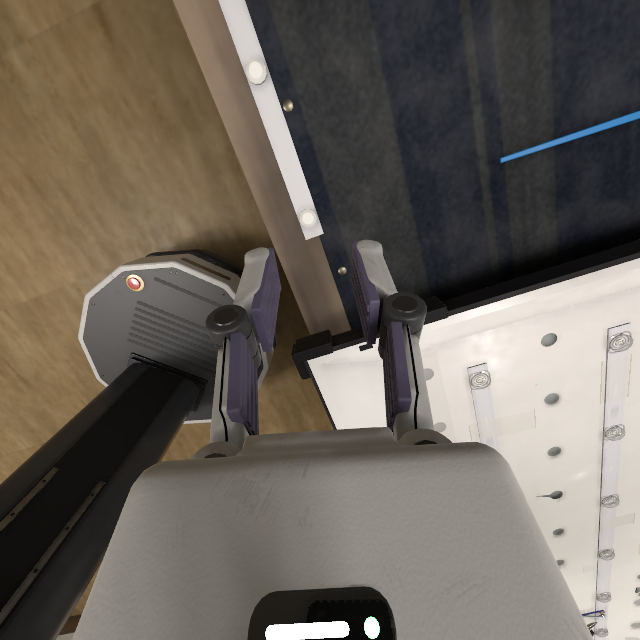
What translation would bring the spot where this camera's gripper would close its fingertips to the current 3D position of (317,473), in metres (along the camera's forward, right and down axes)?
(-0.083, 0.002, 0.044)

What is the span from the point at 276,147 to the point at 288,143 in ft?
0.033

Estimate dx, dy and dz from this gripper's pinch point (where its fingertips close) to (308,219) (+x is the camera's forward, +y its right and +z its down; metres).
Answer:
(0.119, -0.008, -0.070)

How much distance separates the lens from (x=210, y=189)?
93.9 centimetres

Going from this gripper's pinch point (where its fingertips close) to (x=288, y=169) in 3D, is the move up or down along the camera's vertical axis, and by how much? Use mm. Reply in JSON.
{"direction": "up", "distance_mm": 107}

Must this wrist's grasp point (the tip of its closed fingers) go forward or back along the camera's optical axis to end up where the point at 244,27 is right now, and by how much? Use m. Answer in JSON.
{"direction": "forward", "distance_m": 0.072}

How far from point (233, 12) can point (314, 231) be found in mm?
156

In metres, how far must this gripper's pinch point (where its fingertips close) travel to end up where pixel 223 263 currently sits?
0.862

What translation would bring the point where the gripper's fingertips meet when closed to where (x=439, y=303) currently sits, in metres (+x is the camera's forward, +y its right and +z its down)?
(0.079, 0.089, 0.005)

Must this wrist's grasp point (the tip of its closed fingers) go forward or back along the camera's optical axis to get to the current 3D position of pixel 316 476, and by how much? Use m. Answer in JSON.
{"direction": "back", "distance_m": 0.084}

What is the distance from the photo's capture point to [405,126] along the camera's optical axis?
23.2cm

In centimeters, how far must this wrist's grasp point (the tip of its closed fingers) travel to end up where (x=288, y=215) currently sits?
14.7

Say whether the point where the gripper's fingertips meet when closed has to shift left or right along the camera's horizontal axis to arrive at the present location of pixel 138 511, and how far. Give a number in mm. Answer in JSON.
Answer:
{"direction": "left", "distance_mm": 28}

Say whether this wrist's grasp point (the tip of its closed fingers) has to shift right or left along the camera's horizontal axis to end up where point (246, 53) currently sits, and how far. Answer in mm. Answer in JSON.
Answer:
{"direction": "left", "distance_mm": 51}

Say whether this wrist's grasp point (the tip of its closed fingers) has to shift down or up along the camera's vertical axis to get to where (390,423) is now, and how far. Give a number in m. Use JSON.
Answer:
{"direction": "down", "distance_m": 0.048}

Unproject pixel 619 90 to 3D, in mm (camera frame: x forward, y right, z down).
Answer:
(222, 226, -173)

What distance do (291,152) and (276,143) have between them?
0.52 inches

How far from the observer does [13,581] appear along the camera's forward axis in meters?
0.424

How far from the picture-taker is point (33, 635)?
39.6 centimetres

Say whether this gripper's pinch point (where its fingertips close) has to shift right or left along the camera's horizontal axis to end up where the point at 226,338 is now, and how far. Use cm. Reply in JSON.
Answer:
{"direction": "left", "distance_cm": 2.9}
